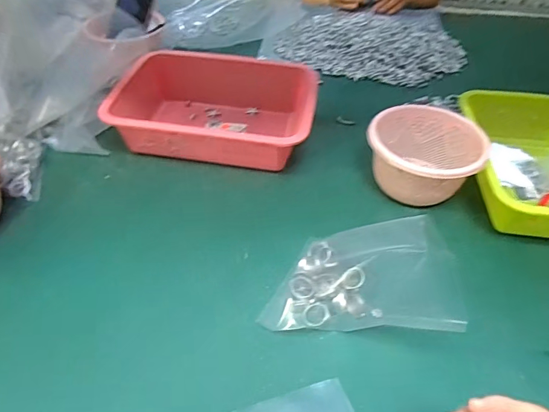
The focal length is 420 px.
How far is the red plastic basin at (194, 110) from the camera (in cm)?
67.3
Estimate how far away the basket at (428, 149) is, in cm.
57.4
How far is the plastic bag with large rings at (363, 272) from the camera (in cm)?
49.0
